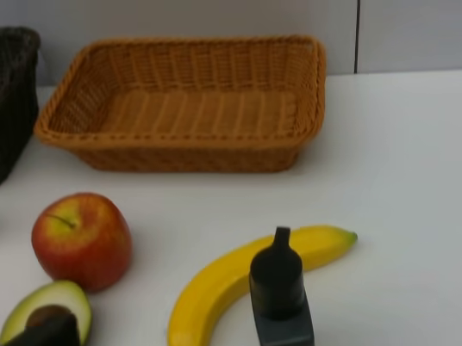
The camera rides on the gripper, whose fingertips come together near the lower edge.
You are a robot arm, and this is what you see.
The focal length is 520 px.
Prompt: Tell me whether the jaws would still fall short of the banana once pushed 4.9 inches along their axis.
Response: yes

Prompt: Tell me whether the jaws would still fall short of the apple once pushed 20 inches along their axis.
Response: no

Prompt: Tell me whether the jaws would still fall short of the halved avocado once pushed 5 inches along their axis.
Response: yes

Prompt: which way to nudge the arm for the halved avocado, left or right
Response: left

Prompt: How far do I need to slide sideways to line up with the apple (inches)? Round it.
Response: 6 inches left

